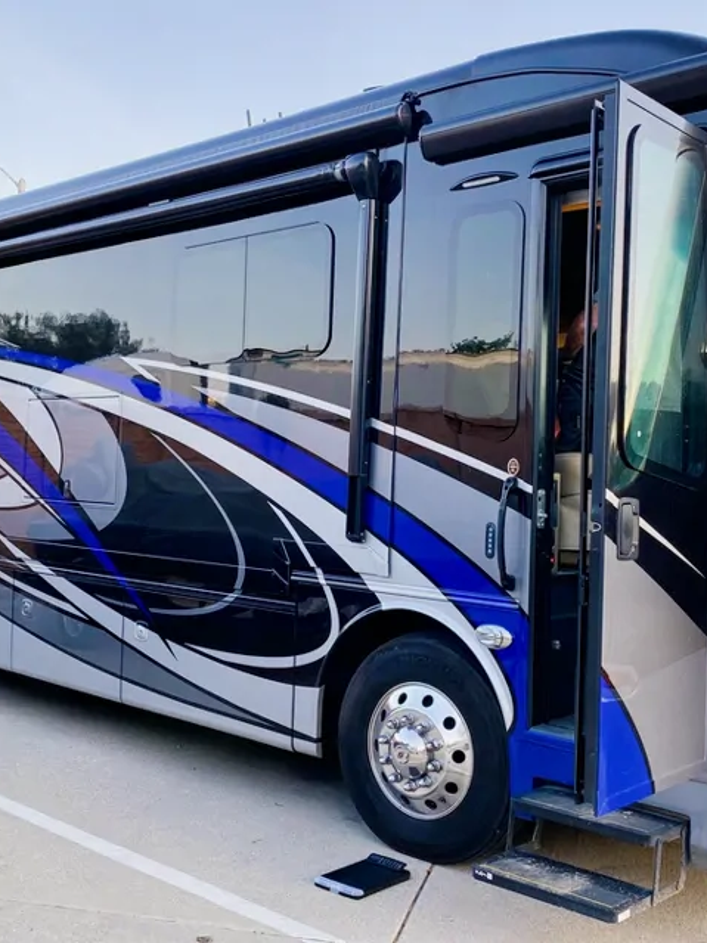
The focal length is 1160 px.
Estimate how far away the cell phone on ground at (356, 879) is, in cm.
458.2
